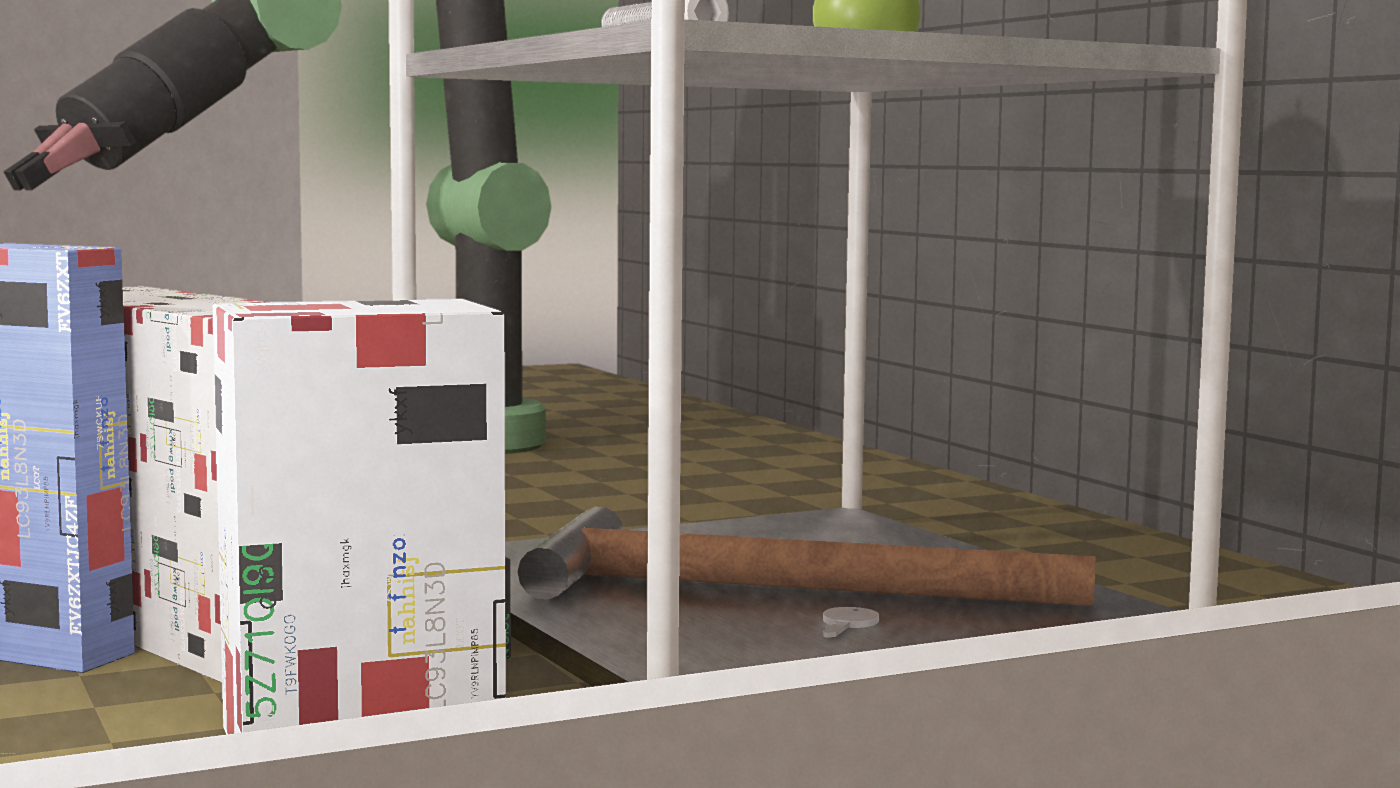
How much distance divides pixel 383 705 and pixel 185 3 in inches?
215.11

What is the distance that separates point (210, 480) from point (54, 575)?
90 millimetres

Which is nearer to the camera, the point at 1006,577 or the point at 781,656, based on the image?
the point at 781,656

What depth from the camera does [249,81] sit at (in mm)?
6056

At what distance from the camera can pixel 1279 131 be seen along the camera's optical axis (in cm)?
109.7

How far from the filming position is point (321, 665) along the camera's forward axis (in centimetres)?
67.0

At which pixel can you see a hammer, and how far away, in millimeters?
[807, 565], 906 millimeters

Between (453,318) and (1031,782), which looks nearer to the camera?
(1031,782)

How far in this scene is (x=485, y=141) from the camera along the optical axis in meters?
1.38

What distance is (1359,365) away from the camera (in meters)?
1.05

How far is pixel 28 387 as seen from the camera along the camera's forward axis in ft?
2.59

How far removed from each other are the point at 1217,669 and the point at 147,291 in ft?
2.05

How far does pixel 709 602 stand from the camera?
2.920 feet

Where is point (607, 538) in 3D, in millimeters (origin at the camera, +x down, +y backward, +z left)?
(76, -931, 49)

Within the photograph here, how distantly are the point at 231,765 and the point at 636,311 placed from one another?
5.414 ft

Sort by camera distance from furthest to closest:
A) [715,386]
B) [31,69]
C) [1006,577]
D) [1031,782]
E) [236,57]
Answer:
[31,69], [715,386], [236,57], [1006,577], [1031,782]

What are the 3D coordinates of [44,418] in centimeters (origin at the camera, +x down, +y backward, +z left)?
(1.1, -78.7, 29.3)

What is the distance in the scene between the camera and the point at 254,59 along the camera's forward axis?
4.269 ft
